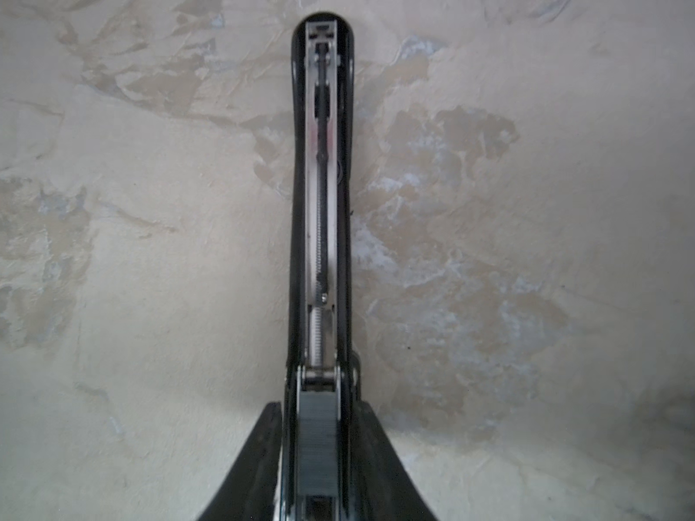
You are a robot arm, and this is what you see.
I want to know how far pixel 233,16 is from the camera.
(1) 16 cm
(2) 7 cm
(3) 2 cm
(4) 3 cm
1
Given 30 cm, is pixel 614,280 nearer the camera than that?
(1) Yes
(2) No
1
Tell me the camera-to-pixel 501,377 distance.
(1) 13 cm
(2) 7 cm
1
